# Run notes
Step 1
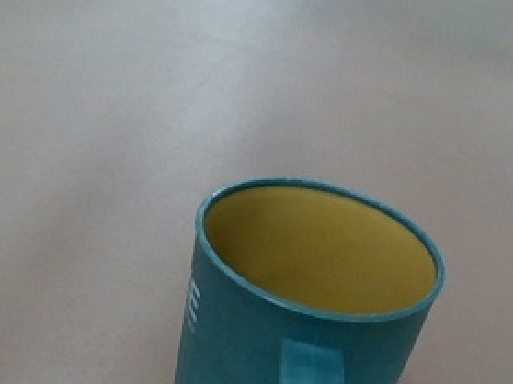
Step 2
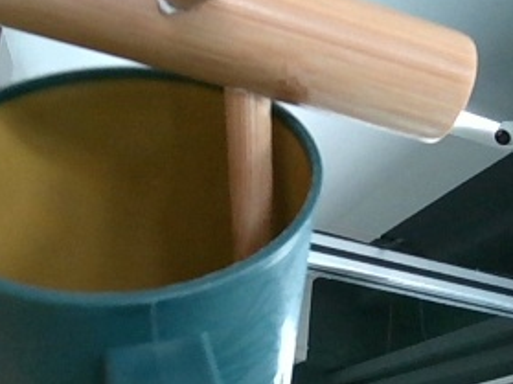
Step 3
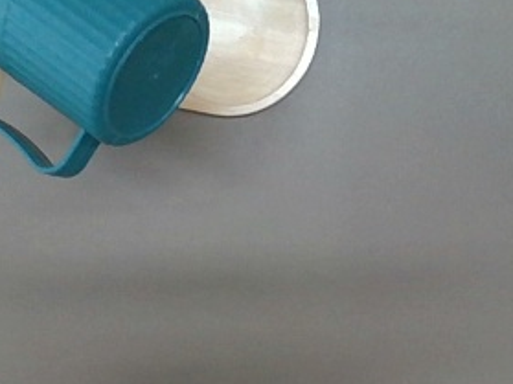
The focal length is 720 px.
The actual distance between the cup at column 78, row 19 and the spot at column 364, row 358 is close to 39.9 cm.
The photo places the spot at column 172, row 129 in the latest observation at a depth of 57.4 cm.
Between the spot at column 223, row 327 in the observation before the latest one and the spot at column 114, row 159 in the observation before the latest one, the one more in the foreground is the spot at column 223, row 327 in the observation before the latest one.
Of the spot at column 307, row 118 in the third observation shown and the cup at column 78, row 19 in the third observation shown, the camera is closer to the cup at column 78, row 19 in the third observation shown.
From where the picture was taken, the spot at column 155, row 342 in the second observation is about 11.0 cm away.
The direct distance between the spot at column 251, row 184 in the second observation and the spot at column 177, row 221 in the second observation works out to 3.7 cm.
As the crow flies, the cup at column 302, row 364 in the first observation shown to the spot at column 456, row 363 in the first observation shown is 17.6 cm.
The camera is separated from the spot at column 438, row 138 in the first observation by 60.7 cm.
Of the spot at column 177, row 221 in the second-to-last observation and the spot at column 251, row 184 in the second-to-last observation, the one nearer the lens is the spot at column 251, row 184 in the second-to-last observation.
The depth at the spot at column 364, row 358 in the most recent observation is 59.4 cm.
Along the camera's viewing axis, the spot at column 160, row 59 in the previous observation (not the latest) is 14.2 cm out.
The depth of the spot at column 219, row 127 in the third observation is 57.5 cm.
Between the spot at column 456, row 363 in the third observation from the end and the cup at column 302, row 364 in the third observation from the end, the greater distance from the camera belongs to the spot at column 456, row 363 in the third observation from the end.
